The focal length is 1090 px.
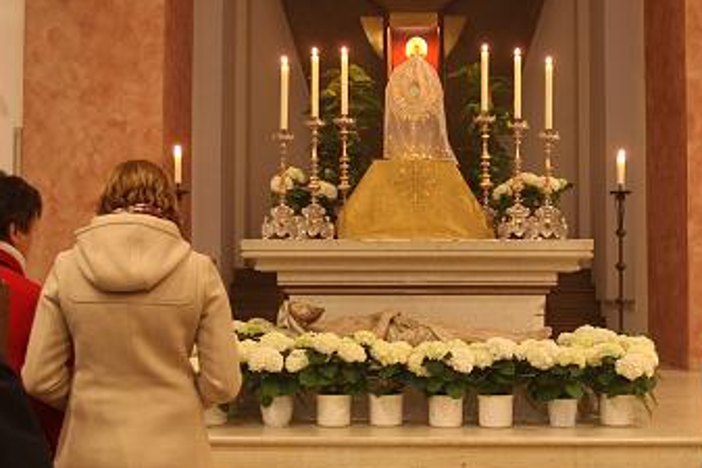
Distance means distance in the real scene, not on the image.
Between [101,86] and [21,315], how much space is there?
21.2 feet

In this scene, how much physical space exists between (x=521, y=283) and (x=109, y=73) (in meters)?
4.15

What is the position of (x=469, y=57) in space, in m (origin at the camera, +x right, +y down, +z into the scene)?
(1.62, -2.41, 14.76)

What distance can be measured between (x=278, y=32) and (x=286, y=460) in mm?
10200

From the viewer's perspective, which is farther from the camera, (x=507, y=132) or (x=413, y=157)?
(x=507, y=132)

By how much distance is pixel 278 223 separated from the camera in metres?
7.65

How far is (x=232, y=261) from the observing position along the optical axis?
13.9m

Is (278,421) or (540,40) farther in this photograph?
(540,40)

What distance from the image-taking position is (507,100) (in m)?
15.2

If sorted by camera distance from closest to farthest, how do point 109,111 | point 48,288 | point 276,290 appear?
point 48,288, point 109,111, point 276,290

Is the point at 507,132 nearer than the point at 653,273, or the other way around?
the point at 653,273

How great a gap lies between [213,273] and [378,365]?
3.41 m

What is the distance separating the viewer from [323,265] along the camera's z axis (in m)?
7.37

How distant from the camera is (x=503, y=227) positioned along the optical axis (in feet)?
25.4

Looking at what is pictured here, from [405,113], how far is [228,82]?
19.7 ft

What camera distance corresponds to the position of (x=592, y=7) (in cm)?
1361

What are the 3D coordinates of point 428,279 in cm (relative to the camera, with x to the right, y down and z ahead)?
(52, 31, 732)

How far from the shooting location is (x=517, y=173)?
791 cm

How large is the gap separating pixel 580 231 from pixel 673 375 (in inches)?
213

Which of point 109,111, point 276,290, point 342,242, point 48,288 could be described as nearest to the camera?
point 48,288

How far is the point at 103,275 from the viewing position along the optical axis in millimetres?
2775

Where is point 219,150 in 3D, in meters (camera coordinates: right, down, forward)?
(-1.60, -1.02, 13.46)

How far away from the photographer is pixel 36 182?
368 inches
